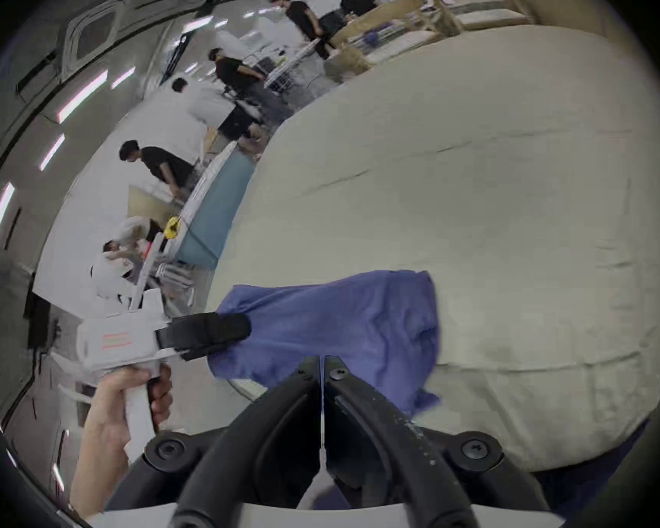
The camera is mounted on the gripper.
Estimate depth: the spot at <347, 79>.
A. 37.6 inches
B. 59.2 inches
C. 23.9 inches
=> B
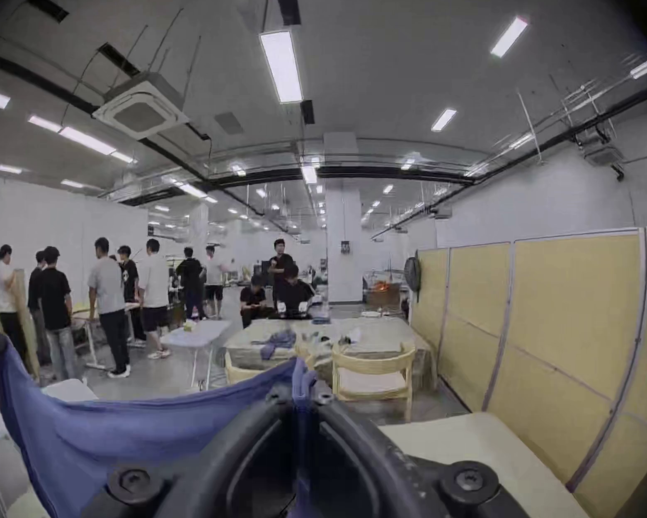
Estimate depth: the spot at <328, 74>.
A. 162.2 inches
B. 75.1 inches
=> A
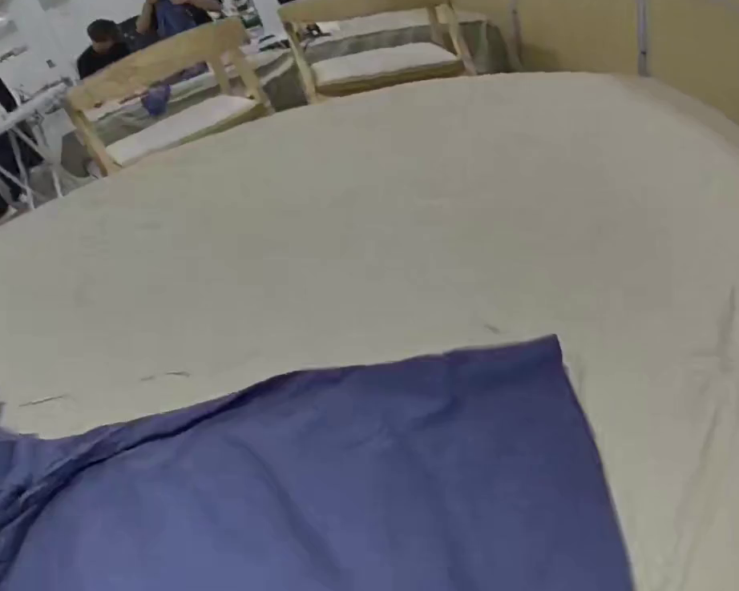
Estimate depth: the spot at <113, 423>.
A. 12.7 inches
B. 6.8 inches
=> A
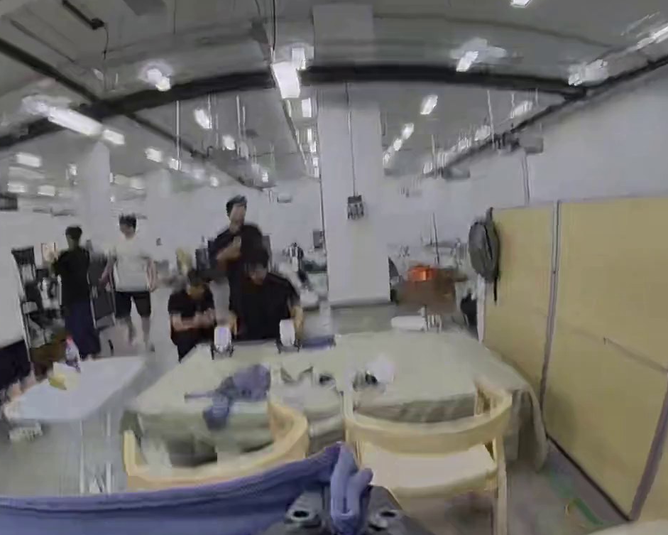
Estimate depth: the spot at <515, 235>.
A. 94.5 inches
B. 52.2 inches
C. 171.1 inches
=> A
